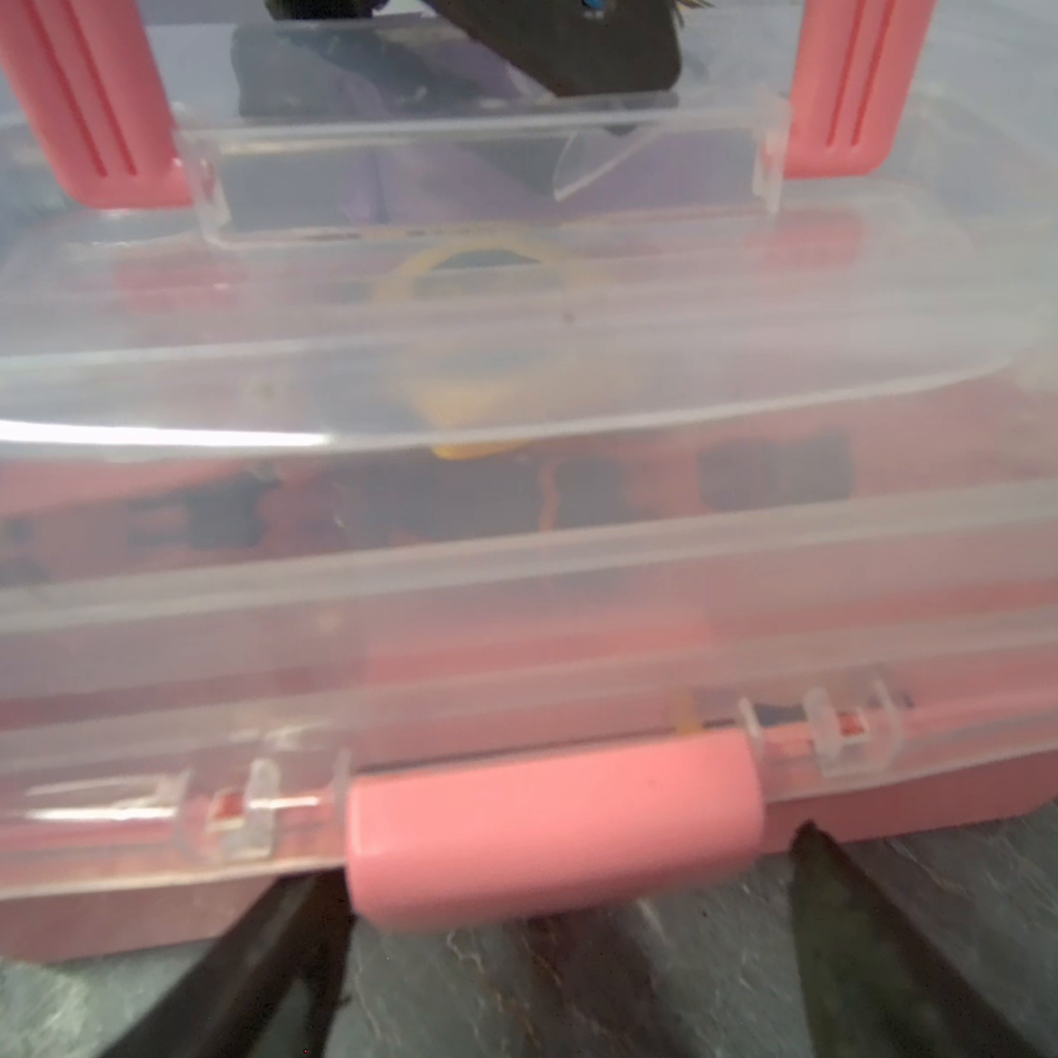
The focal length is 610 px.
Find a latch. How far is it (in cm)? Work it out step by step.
Location: (539, 808)
Edge pixels: (346, 860), (764, 804)
Size in pixels = √((764 - 346)² + (860 - 804)²) = 422 px
True size ≈ 4.9 cm
Depth = focal length · true size / size in pixels = 610 · 4.9 / 422 = 7.1 cm
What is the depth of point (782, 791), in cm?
7.7
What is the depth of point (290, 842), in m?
0.074
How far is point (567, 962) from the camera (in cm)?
12.9
